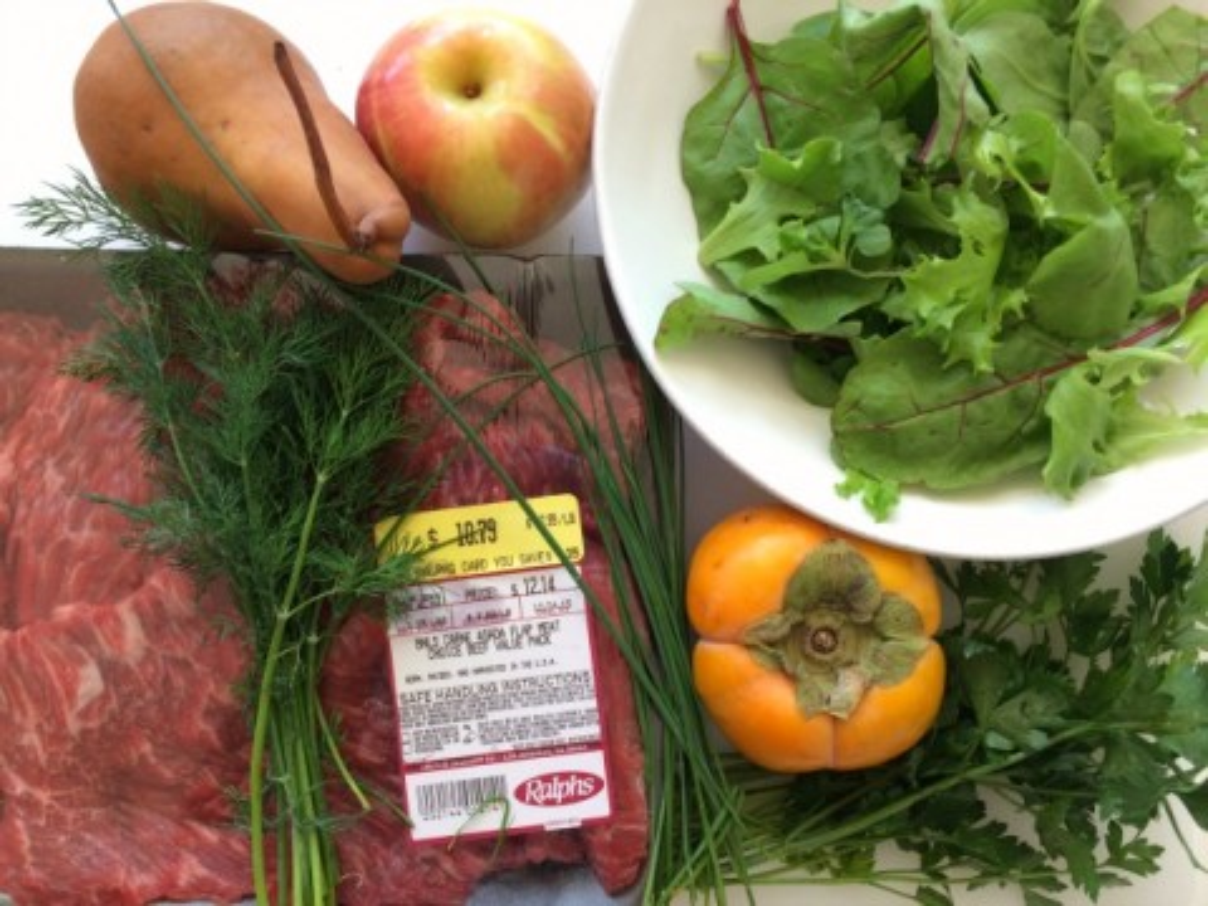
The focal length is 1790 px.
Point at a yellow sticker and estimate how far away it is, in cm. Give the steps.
Pixel: (486, 537)
Edge pixels: (378, 544), (582, 529)
Apparent size = √((582 − 378)² + (544 − 529)²) = 205 px
Real size ≈ 6.1 cm
Depth = focal length × real size ÷ apparent size = 1790 × 6.1 ÷ 205 = 53.3 cm
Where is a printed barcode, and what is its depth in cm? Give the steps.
Pixel: (459, 796)
Edge pixels: (413, 804), (507, 786)
Apparent size = √((507 − 413)² + (804 − 786)²) = 96 px
Real size ≈ 2.8 cm
Depth = focal length × real size ÷ apparent size = 1790 × 2.8 ÷ 96 = 52.2 cm
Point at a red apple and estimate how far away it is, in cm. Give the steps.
Pixel: (479, 124)
Edge pixels: (403, 28), (557, 220)
Apparent size = √((557 − 403)² + (220 − 28)²) = 246 px
Real size ≈ 7.3 cm
Depth = focal length × real size ÷ apparent size = 1790 × 7.3 ÷ 246 = 53.1 cm
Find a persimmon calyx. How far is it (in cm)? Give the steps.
Pixel: (839, 632)
Edge pixels: (799, 705), (872, 567)
Apparent size = √((872 − 799)² + (705 − 567)²) = 156 px
Real size ≈ 4.5 cm
Depth = focal length × real size ÷ apparent size = 1790 × 4.5 ÷ 156 = 51.6 cm
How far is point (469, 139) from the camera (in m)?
0.523
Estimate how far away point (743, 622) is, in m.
0.515
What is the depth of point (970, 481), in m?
0.515
